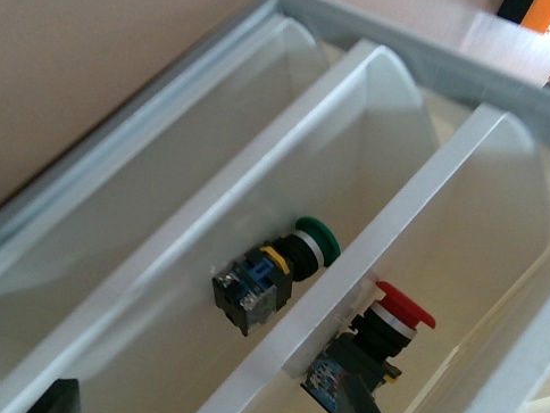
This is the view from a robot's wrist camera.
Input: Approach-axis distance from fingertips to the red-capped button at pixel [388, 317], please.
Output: 6.3 centimetres
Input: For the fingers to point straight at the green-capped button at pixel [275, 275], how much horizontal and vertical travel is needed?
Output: right: 3.1 centimetres, up: 2.3 centimetres
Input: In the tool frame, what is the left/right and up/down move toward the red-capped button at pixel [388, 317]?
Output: right: 8.7 centimetres, up: 0.6 centimetres
